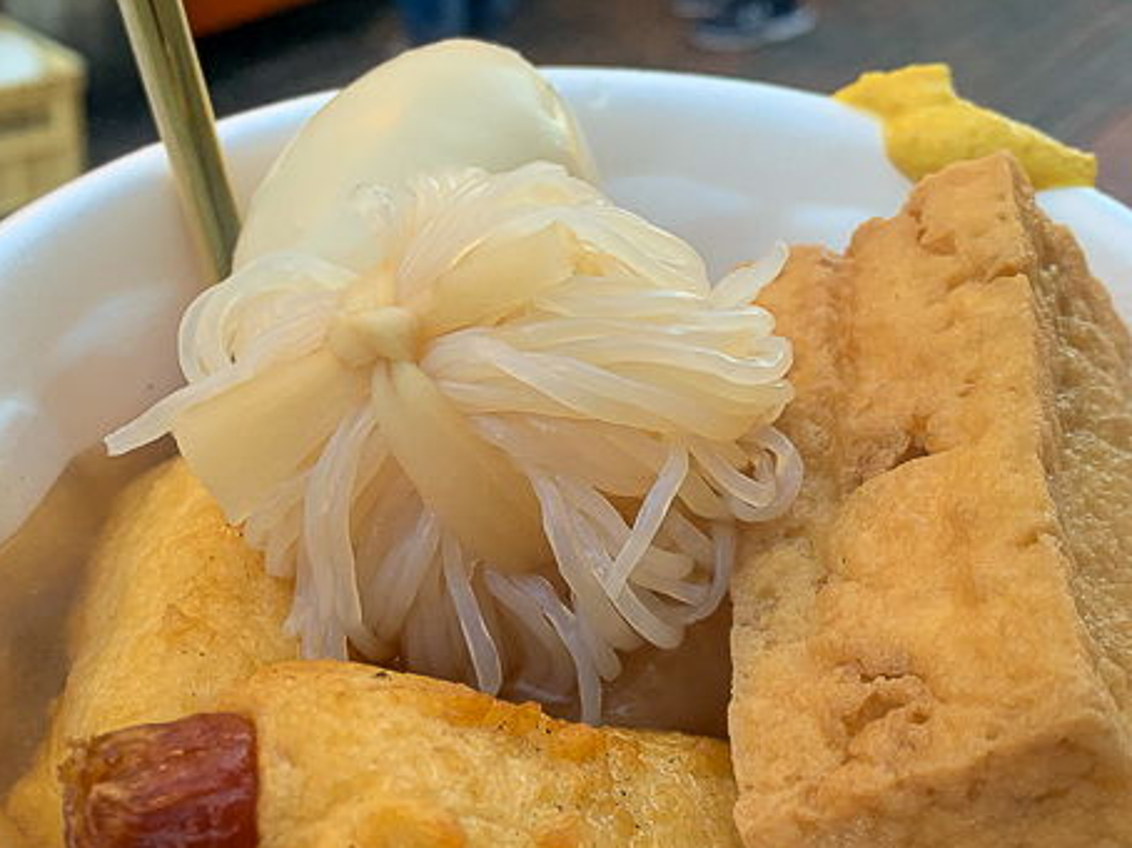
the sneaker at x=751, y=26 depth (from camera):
440 centimetres
